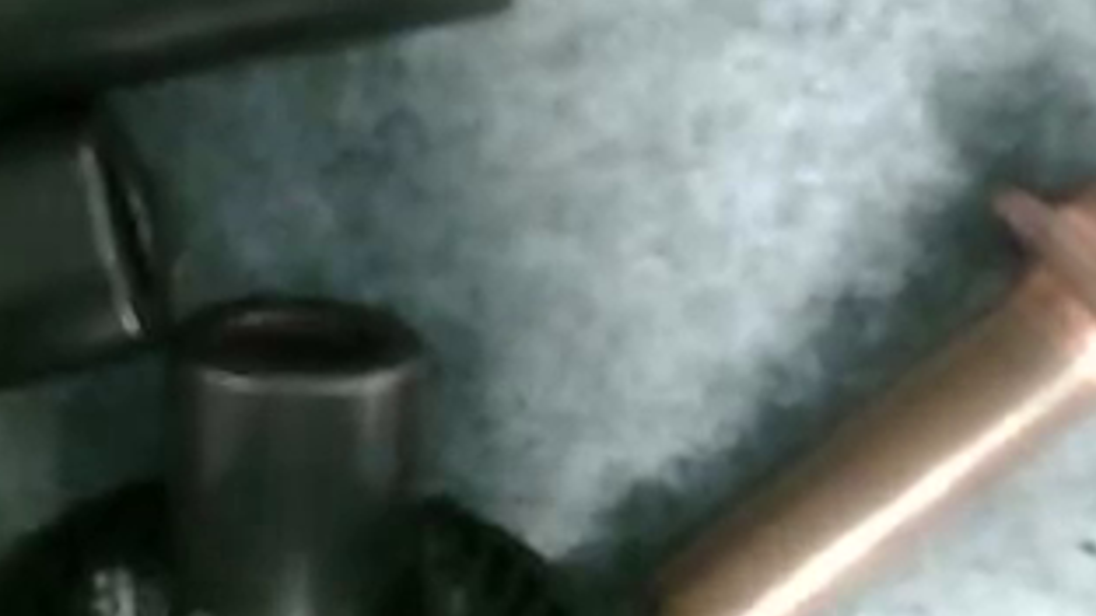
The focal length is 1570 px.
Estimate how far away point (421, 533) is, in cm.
10.9
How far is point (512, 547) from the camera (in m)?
0.108
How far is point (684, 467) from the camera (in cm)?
11.5
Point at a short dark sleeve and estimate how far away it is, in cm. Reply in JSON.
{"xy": [281, 512], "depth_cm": 10.0}
